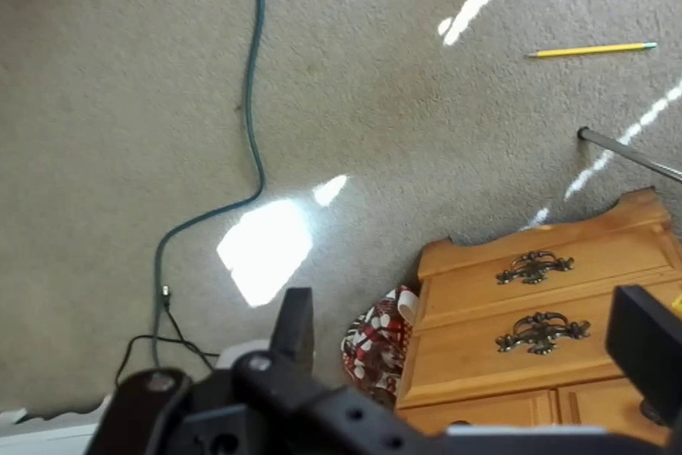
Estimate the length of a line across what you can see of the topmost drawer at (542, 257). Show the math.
Physical size ≈ 34.3 cm
Edge pixels: (422, 281), (670, 233)
Apparent size = √((670 − 422)² + (281 − 233)²) = 253 px
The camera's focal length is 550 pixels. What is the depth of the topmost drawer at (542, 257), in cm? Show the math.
Depth = focal length × physical size / apparent size = 550 × 34.3 / 253 = 74.6 cm
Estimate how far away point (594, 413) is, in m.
0.52
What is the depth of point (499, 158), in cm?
84.4
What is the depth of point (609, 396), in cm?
53.2
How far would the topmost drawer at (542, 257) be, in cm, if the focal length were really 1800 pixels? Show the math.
Depth = focal length × physical size / apparent size = 1800 × 34.3 / 253 = 244.0 cm
